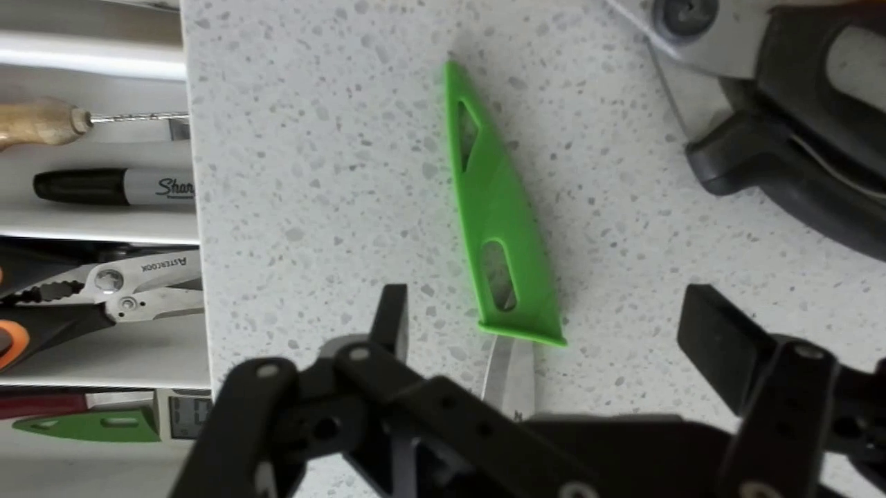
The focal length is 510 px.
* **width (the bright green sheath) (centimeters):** 2.5
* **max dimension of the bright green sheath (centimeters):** 8.4
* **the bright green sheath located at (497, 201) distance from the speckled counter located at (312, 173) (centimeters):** 6.1
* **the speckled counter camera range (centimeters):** 16.7
